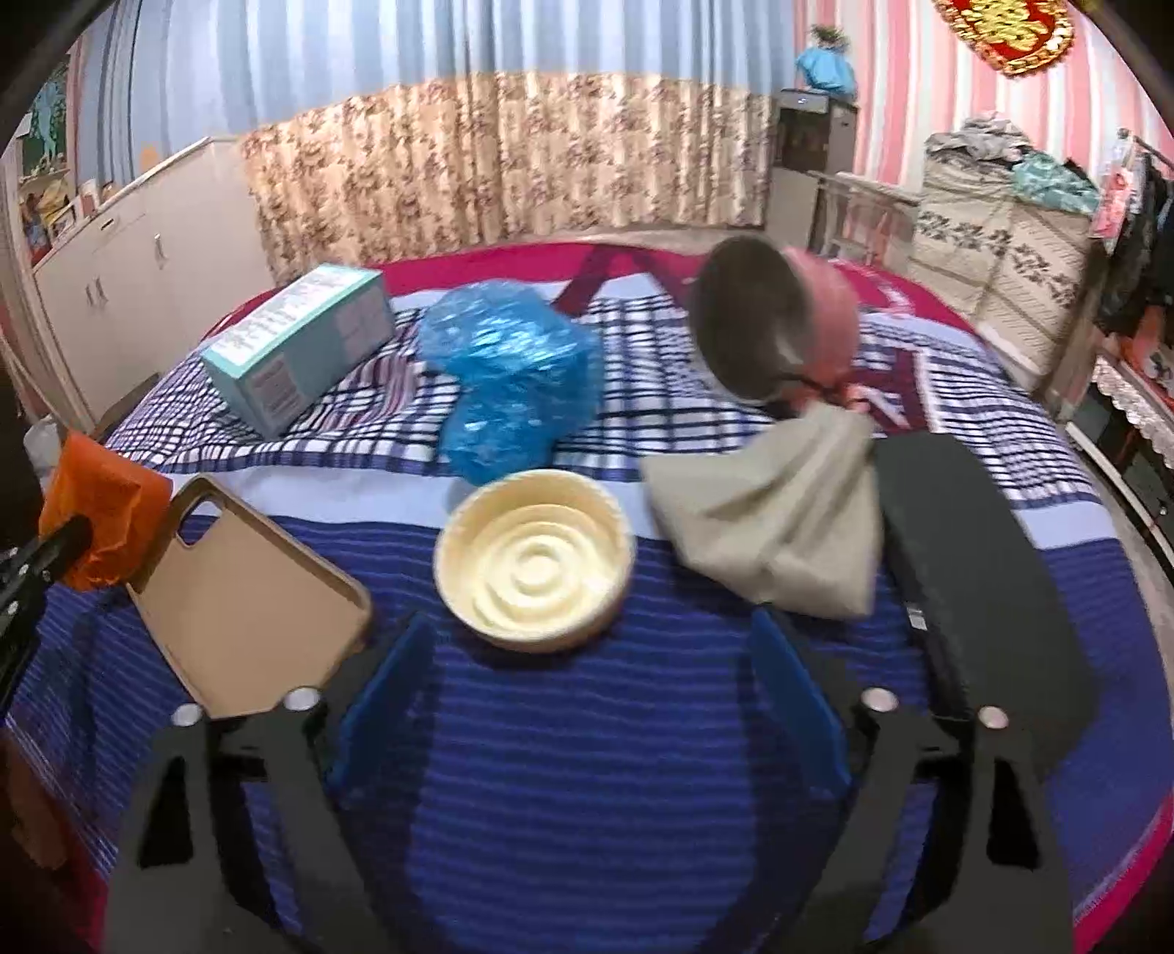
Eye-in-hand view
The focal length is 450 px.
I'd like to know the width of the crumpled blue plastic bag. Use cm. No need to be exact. 6
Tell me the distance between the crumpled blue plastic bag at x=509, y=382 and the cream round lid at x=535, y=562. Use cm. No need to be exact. 7
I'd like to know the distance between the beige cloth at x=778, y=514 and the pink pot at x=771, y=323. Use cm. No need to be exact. 10
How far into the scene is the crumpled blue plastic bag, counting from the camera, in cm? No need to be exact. 16
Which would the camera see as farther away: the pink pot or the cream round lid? pink pot
